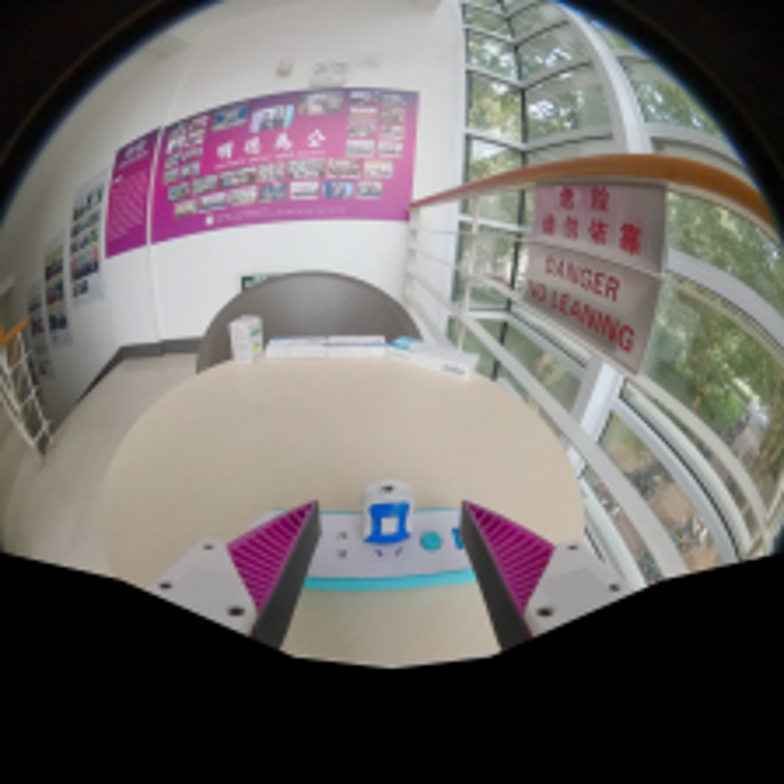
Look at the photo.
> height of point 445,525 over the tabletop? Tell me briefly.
Measured up from the tabletop, point 445,525 is at 2.9 centimeters.
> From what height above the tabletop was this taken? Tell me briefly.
The lens's height over the tabletop is 22.5 centimeters.
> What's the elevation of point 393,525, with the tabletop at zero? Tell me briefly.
Relative to the tabletop, the height of point 393,525 is 5.2 centimeters.
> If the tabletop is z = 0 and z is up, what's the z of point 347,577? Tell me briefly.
Measured up from the tabletop, point 347,577 is at 2.8 centimeters.
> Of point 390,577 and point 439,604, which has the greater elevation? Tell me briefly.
The one that's higher is point 390,577.
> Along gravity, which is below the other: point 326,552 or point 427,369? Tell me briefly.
Of point 326,552 and point 427,369, point 427,369 is lower.
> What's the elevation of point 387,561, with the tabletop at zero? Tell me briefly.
Measured up from the tabletop, point 387,561 is at 2.9 centimeters.
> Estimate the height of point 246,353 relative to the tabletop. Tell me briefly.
Measured up from the tabletop, point 246,353 is at 1.9 centimeters.
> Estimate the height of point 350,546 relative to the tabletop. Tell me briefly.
Relative to the tabletop, the height of point 350,546 is 2.8 centimeters.
